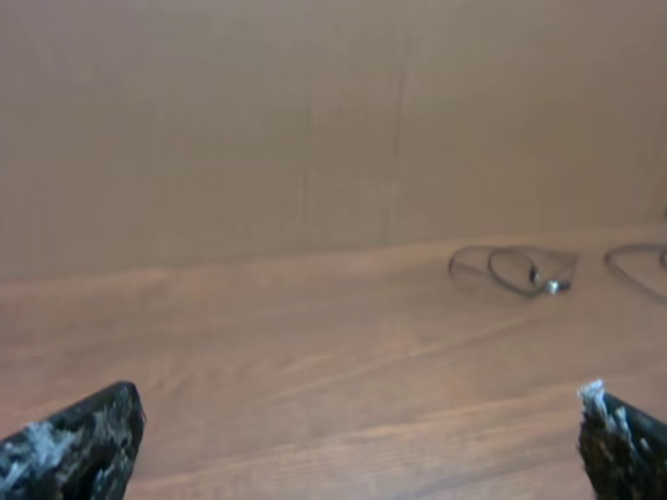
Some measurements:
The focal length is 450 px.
**Work out how far the spot at pixel (x=248, y=140) is from the camera's viewpoint.**
Approximately 666mm.

**Is the spot at pixel (x=491, y=128) in excess of 1000mm from the lens? Reply YES or NO.**
NO.

**does the camera sit more than 370mm from the spot at pixel (x=96, y=279)
Reply YES or NO.**
YES.

**Seen from the camera, which is farther off, the spot at pixel (x=132, y=352) or the spot at pixel (x=135, y=447)?**
The spot at pixel (x=132, y=352).

**From this vantage point, how far off is the spot at pixel (x=481, y=220)?**
Approximately 836mm.

